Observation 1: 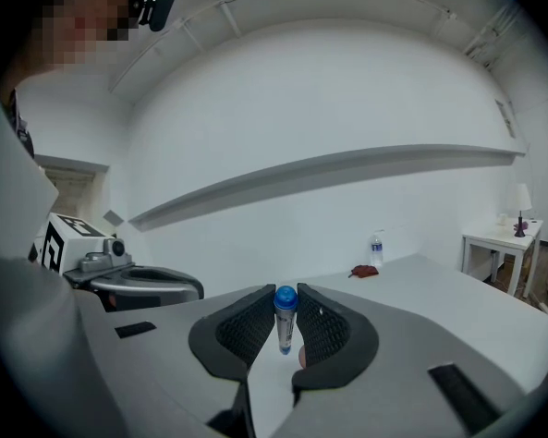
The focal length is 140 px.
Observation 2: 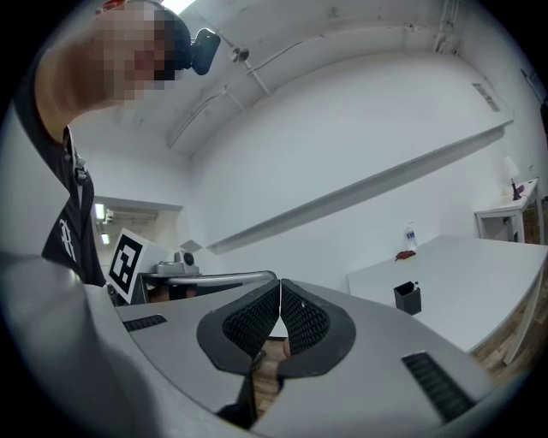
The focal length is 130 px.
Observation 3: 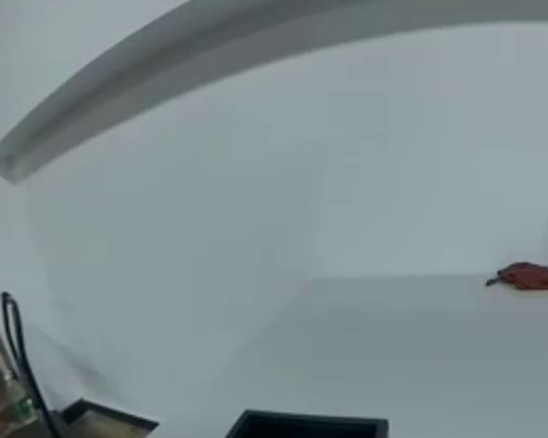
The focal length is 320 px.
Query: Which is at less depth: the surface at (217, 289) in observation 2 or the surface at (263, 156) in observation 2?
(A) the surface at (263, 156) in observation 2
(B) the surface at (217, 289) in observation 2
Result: (B)
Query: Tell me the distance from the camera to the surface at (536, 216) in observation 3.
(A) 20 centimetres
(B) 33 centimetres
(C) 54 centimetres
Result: (C)
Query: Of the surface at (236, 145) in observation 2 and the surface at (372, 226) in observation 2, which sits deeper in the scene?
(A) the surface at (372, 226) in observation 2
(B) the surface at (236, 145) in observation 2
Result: (B)
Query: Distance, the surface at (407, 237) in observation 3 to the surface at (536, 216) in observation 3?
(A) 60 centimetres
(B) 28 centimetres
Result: (B)
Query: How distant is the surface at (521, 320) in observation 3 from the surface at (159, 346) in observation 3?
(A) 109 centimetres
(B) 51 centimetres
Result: (A)
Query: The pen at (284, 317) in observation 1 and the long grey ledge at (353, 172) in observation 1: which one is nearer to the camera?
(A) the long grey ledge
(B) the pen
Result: (B)
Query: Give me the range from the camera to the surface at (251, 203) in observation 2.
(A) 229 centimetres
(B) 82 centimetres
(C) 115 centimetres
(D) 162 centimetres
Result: (C)
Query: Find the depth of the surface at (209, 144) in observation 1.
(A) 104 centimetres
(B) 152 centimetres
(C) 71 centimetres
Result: (C)
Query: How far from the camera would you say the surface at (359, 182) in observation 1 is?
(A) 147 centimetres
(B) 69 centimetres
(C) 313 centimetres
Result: (B)
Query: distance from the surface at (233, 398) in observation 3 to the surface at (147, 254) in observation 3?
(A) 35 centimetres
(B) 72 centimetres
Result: (B)
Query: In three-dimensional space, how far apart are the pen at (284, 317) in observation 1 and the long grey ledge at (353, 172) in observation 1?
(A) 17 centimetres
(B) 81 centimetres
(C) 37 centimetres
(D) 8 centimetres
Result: (B)
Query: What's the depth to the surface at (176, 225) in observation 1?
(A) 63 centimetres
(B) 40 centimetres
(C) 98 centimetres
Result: (C)
